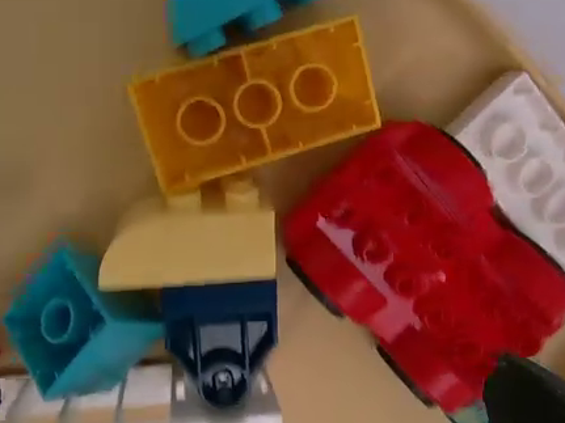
<question>Suppose a gust pushed the orange block @ (254, 98) rightward in the camera's view. Would that bring it nearer to the red car @ (422, 256) side to side?</question>
<answer>yes</answer>
<question>If a scanner read the photo column by column starting from the left, which would it reach first: the red car @ (422, 256) or the orange block @ (254, 98)?</question>
<answer>the orange block</answer>
